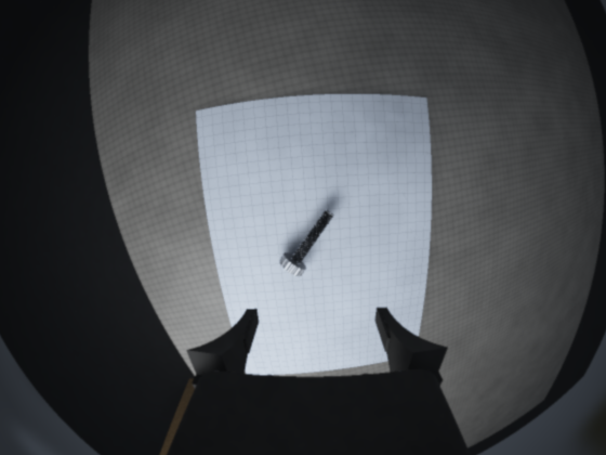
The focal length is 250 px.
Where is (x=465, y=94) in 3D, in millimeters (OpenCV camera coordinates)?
(198, -165, 235)

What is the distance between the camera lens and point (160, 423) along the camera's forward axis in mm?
1523

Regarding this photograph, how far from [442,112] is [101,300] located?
1.835 m

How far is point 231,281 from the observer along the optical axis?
282mm

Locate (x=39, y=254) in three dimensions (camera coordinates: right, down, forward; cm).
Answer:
(-192.8, 17.2, 111.3)

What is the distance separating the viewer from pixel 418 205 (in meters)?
0.265

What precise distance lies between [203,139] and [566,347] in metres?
0.982

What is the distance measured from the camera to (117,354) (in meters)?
1.312

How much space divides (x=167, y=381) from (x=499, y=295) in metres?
1.924

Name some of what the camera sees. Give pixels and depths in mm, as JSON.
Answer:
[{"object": "bolt", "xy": [294, 260], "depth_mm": 257}]

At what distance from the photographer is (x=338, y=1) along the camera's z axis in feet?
0.677

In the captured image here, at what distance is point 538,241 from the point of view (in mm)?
286

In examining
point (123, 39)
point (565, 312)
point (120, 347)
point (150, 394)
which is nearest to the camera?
point (123, 39)

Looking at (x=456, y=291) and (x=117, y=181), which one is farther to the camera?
(x=456, y=291)

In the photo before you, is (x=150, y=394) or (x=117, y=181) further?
(x=150, y=394)

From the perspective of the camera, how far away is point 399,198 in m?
0.263

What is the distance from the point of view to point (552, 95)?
0.741 feet

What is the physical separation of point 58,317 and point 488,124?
8.357ft
